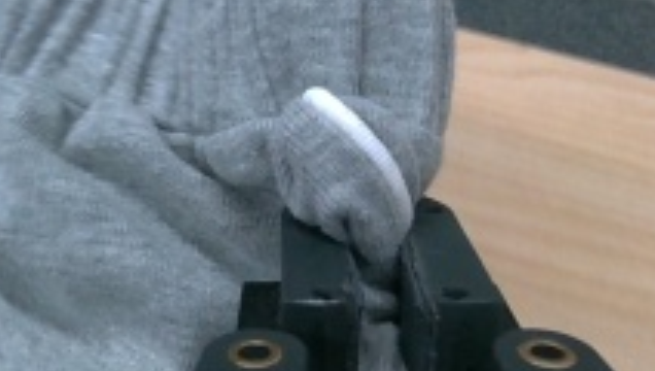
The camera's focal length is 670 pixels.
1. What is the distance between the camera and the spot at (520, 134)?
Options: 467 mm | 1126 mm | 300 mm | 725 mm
300 mm
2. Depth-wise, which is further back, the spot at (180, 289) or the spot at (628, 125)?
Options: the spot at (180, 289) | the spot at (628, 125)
the spot at (628, 125)
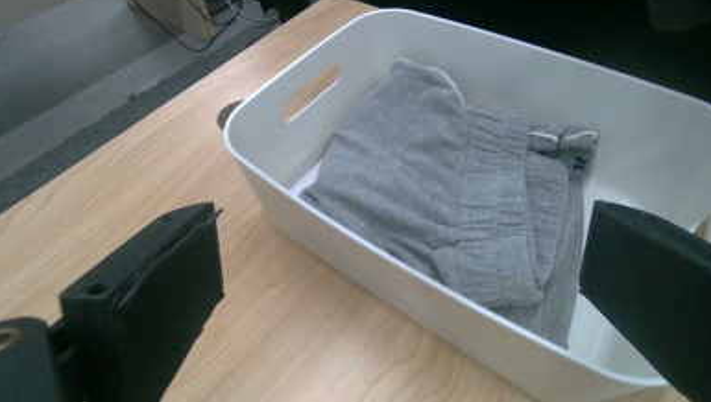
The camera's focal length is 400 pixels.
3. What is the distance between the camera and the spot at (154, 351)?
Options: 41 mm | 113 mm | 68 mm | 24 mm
68 mm
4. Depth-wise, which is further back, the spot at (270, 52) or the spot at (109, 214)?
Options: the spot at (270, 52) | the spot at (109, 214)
the spot at (270, 52)
